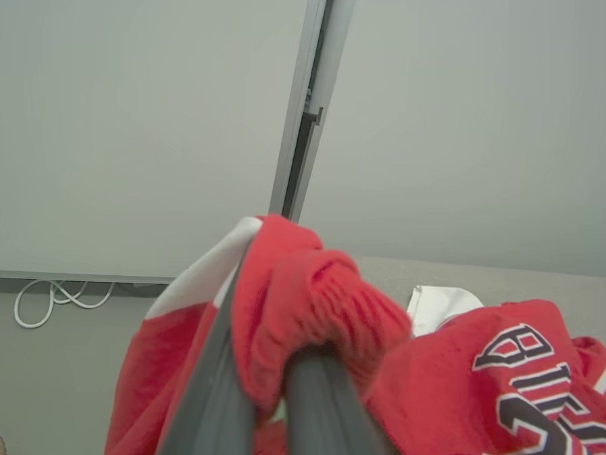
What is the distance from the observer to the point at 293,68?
576 mm

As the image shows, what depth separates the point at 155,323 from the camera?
0.12 metres

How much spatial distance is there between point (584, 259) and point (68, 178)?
134.0cm

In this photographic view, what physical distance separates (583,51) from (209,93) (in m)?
0.73

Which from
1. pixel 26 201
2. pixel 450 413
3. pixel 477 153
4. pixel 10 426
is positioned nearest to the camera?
pixel 450 413

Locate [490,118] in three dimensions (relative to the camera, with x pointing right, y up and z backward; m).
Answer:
(0.383, 0.223, -0.703)

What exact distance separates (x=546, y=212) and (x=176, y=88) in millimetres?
914

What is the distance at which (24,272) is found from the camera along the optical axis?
64.6 centimetres

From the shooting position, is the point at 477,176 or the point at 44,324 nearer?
the point at 44,324

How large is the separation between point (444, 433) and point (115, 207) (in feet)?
2.12

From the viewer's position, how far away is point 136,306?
74.0 centimetres

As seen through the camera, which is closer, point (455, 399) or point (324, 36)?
point (455, 399)

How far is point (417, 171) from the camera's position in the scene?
0.73m

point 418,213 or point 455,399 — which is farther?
point 418,213

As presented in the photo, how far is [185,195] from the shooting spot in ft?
2.12

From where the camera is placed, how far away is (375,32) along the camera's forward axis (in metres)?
0.57

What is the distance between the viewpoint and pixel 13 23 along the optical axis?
1.465 ft

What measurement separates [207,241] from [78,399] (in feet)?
1.21

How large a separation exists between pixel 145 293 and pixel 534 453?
792 millimetres

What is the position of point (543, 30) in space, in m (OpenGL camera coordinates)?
(0.448, 0.367, -0.632)

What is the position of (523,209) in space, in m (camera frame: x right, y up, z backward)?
(0.541, 0.043, -0.851)

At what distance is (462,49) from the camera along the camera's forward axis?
619mm

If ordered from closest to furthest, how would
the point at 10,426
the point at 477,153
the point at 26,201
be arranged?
the point at 10,426 → the point at 26,201 → the point at 477,153
